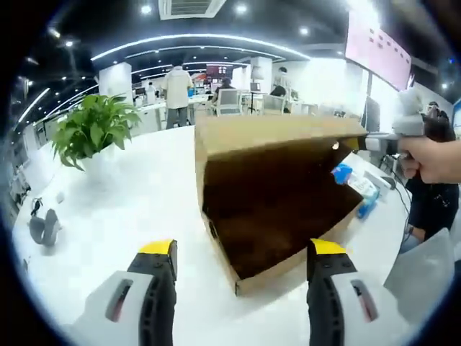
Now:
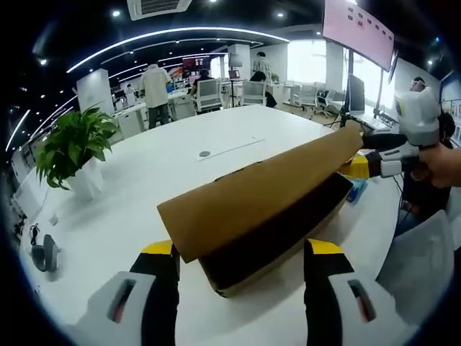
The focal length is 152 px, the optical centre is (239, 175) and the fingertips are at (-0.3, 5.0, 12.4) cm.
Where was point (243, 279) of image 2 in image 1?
[252, 276]
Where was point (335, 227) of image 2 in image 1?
[343, 239]
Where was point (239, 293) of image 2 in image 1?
[247, 293]
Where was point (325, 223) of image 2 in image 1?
[334, 234]
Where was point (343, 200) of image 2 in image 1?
[352, 212]
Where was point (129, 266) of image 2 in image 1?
[127, 265]
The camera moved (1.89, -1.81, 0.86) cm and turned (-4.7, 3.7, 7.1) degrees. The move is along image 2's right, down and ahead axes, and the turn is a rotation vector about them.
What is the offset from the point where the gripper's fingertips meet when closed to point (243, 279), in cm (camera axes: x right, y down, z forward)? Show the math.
Match in image 1: (252, 276)
Lens distortion: too large to triangulate
Depth ~ 14.2 cm
Right of the camera ~ 0.5 cm
Down from the camera ~ 11.7 cm
Offset = (right, down, depth) - fingertips = (0.5, 11.7, 14.2) - (-0.3, 5.0, 12.4) = (0.8, 6.7, 1.8) cm
Would closing now pinch that exact spot? no
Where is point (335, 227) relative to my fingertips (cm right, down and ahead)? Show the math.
Match in image 1: (343, 239)
Lens distortion: too large to triangulate
Depth ~ 26.2 cm
Right of the camera ~ 20.3 cm
Down from the camera ~ 11.0 cm
Offset = (right, down, depth) - fingertips = (20.3, 11.0, 26.2) - (-0.3, 5.0, 12.4) = (20.6, 6.0, 13.8) cm
Would closing now pinch that exact spot? no
